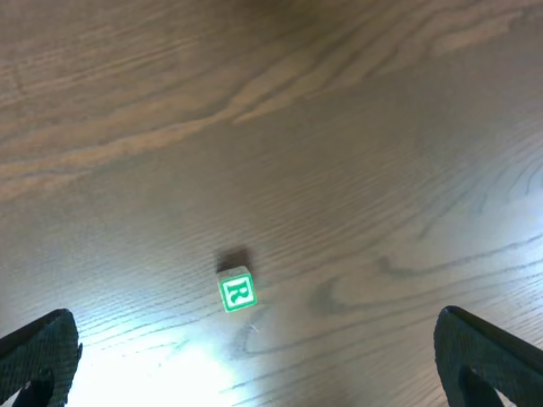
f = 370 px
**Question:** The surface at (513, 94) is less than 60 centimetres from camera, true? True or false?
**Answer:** True

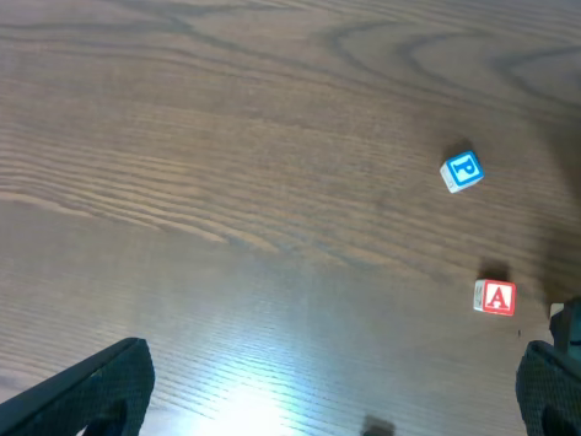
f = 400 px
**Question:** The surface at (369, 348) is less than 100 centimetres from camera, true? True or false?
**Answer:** True

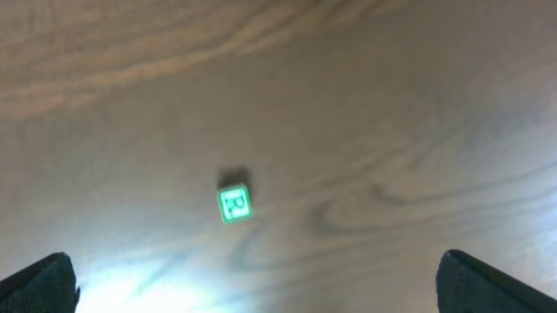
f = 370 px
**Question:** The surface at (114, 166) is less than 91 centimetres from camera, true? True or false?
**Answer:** True

